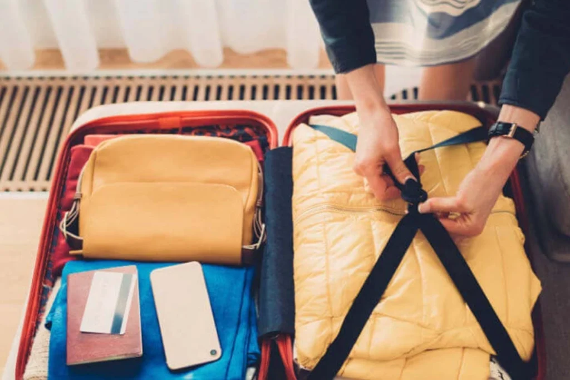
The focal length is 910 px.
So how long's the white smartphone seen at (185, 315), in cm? The physical length of the white smartphone seen at (185, 315) comes to roughly 13.1 cm.
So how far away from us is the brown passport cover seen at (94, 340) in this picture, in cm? The range from the camera to the brown passport cover seen at (94, 340) is 116.1 cm.
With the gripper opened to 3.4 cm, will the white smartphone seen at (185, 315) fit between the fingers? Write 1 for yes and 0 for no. 0
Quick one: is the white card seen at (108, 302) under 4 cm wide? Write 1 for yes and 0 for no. 0
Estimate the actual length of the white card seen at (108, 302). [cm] At its longest, the white card seen at (108, 302) measures roughly 8.4 cm.
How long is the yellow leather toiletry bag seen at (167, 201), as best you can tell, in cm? The actual length of the yellow leather toiletry bag seen at (167, 201) is close to 27.3 cm.
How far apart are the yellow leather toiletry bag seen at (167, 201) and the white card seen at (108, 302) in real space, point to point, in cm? A string stretched from the yellow leather toiletry bag seen at (167, 201) to the white card seen at (108, 302) would measure 16.4 cm.
